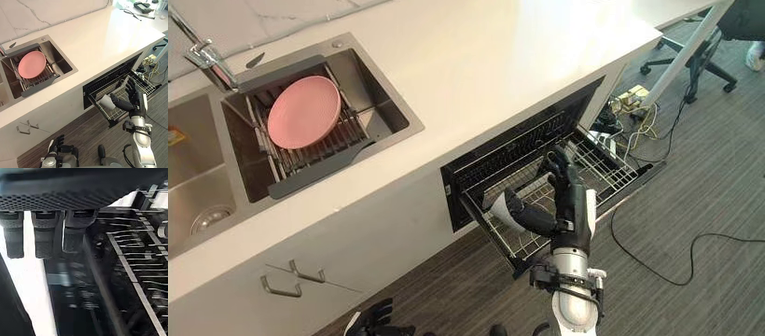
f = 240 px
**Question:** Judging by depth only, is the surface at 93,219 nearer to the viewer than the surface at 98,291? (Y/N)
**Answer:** Y

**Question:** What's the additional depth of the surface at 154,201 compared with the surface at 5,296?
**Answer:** About 24.9 in.

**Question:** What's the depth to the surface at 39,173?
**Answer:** It's 2.1 in away.

